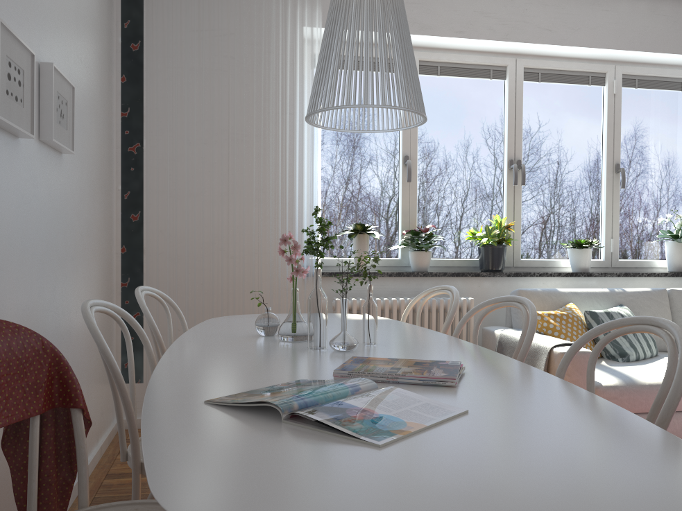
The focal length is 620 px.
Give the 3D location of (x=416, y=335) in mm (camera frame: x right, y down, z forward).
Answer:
(258, 274, 2089)

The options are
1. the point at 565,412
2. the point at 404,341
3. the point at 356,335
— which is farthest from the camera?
the point at 356,335

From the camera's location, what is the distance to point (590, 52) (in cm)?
424

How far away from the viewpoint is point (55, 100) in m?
2.21

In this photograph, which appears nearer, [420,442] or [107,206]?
[420,442]

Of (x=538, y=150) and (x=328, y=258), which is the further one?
(x=538, y=150)

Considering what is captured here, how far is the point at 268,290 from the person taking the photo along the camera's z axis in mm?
3720

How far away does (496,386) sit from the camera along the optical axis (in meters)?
1.30

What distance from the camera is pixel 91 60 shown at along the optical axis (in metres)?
3.00

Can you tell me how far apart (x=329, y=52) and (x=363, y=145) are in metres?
2.75

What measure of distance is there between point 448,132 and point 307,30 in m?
1.19

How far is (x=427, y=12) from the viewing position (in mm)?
3952

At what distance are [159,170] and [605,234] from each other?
309cm

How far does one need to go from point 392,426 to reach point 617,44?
4.06 meters

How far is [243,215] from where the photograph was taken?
369 centimetres

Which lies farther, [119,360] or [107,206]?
[119,360]

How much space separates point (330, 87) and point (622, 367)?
8.39ft

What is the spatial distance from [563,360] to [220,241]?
2.55m

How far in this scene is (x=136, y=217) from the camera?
12.0 ft

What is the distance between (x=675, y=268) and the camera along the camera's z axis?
4.36 meters

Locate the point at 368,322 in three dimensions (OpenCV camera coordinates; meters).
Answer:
(0.08, 0.20, 1.87)

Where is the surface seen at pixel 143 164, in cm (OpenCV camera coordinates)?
(-117, -54, 366)

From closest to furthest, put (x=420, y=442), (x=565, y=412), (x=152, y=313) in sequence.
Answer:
(x=420, y=442), (x=565, y=412), (x=152, y=313)
